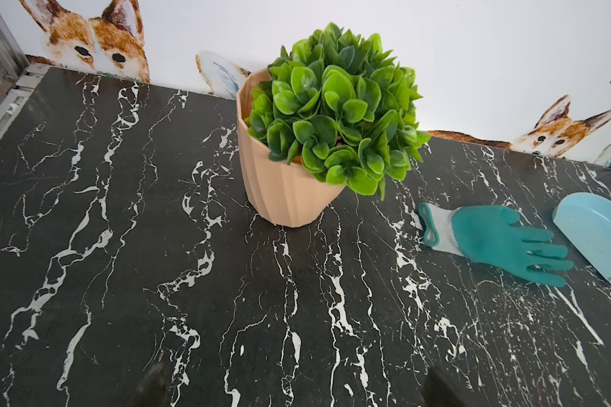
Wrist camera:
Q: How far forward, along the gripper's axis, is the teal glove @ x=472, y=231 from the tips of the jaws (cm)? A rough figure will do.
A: 26cm.
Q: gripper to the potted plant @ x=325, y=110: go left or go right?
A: Right.
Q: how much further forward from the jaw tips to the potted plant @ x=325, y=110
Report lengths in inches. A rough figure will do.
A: 6in.
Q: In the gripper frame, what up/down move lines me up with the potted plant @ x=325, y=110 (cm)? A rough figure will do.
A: Up by 7cm.
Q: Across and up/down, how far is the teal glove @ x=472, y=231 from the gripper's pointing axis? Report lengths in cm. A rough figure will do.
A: Right by 24cm / down by 8cm.
